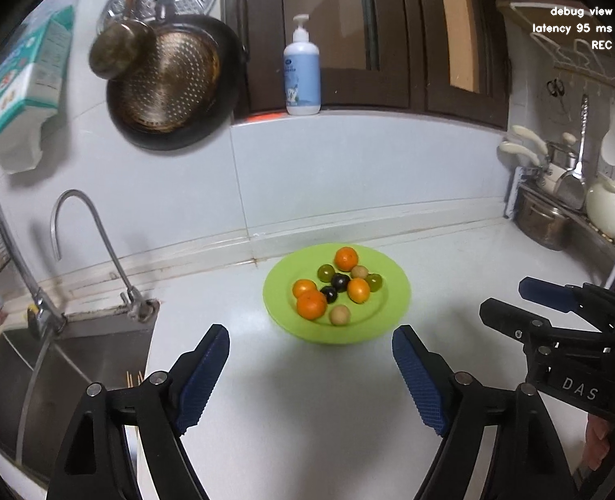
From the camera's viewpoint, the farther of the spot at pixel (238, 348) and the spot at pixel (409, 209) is the spot at pixel (409, 209).
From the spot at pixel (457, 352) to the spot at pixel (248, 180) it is 15.8 inches.
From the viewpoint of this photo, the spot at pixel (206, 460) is 6.7 inches away.
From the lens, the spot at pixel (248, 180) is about 15.4 inches away.
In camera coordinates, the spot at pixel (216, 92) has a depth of 10.7 inches.
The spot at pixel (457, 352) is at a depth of 10.2 inches.
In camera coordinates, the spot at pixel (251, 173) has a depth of 15.2 inches.
